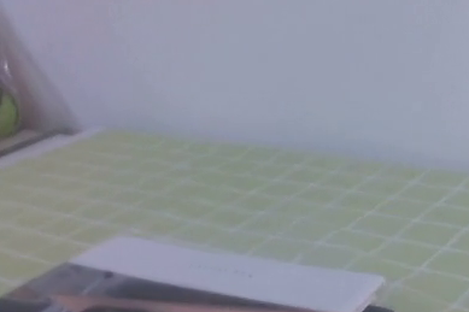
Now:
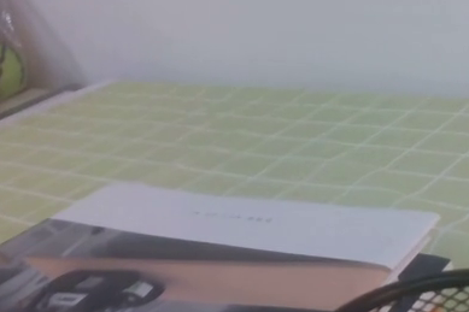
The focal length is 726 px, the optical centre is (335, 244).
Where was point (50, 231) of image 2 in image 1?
[69, 273]
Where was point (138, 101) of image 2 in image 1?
[128, 151]
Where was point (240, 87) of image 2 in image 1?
[222, 144]
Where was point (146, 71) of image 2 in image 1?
[136, 123]
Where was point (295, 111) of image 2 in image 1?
[272, 170]
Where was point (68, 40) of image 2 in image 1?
[64, 89]
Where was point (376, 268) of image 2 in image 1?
out of view
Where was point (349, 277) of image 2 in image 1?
out of view
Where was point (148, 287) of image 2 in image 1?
out of view
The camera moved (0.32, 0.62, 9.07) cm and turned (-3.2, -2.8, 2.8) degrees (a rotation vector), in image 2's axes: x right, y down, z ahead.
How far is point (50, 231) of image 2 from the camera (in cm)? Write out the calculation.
Same point in image 1: (69, 273)
Lens distortion: small
Without the rotation = (69, 273) rotated by (3.2, 2.8, -2.8) degrees = (110, 244)
Parallax in x = 110 - 50 = 60 px
Pixels from centre = 110 - 335 = -225 px
Depth = (focal length * move right - pixels from centre * move ahead) / parallax = (726 * 0.32 - (-225) * 9.07) / 60 = (232.32 - (-2040.75)) / 60 = 2273.07 / 60 = 37.9 cm
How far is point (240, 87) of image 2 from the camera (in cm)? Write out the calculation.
Same point in image 1: (222, 144)
Lens distortion: small
Without the rotation = (222, 144) rotated by (3.2, 2.8, -2.8) degrees = (251, 108)
Parallax in y = 108 - 87 = 21 px
Pixels from centre = 108 - 244 = -136 px
Depth = (focal length * move down - pixels from centre * move ahead) / parallax = (726 * 0.62 - (-136) * 9.07) / 21 = (450.12 - (-1233.52)) / 21 = 1683.64 / 21 = 80.2 cm
